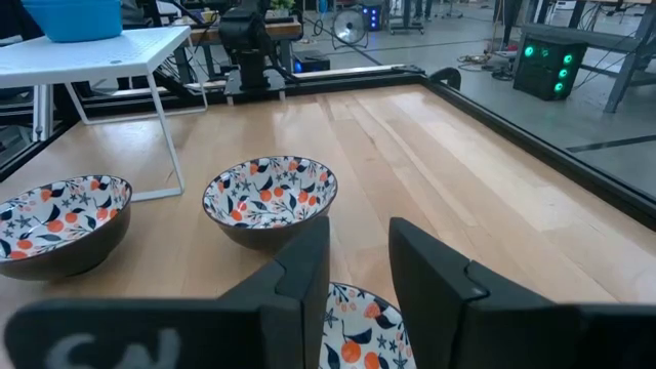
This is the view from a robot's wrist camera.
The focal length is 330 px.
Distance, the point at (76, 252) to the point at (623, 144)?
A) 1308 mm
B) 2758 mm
B
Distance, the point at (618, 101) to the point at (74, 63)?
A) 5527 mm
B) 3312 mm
B
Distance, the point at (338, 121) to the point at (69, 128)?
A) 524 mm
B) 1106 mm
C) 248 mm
A
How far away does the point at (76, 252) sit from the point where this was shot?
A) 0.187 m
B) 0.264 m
B
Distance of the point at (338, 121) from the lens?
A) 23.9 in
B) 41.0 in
A
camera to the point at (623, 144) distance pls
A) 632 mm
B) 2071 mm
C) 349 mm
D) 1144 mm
B
